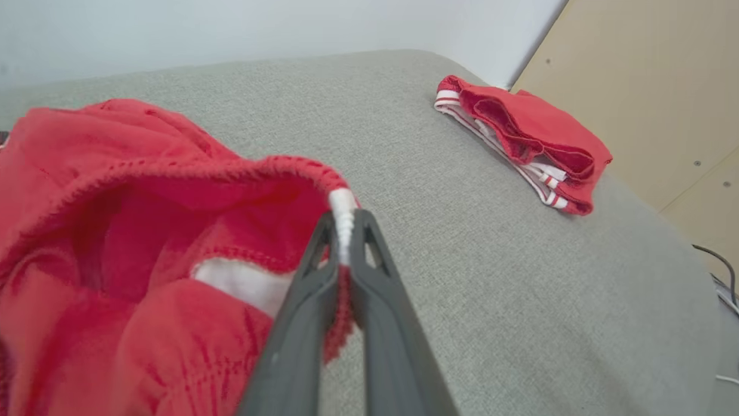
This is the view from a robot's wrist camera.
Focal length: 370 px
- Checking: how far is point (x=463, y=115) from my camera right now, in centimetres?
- Depth: 35.4 centimetres.
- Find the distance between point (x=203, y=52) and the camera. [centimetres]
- It's 45.7 centimetres away.
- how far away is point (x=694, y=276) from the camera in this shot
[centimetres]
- Its depth is about 35.7 centimetres.
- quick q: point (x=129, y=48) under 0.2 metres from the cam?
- No.
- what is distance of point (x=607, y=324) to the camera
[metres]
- Maybe 0.262 metres.
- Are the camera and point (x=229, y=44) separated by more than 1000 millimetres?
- No.
